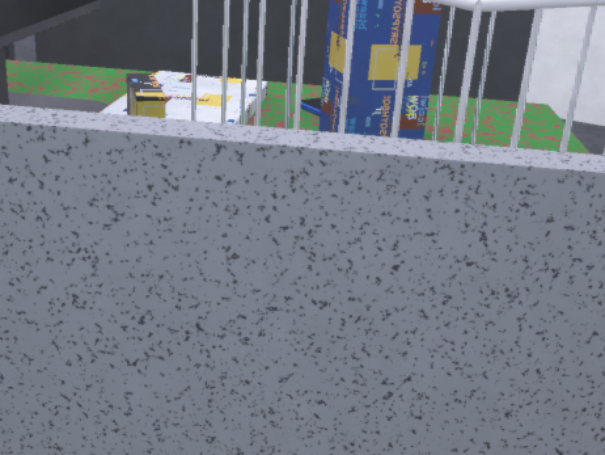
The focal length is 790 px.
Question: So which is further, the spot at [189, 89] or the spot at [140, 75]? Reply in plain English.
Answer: From the camera's viewpoint, the farther of the spot at [189, 89] and the spot at [140, 75] is the spot at [189, 89].

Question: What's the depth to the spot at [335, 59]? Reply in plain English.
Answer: The distance from the camera to the spot at [335, 59] is 26.1 inches.

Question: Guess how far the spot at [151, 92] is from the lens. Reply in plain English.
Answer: The photo places the spot at [151, 92] at a depth of 29.2 inches.

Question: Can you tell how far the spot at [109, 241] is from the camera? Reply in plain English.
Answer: The spot at [109, 241] lies at roughly 11.3 inches from the camera.

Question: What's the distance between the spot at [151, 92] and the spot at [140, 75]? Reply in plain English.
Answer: Going straight from the spot at [151, 92] to the spot at [140, 75] covers 2.6 inches.

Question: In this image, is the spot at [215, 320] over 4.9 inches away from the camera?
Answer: yes

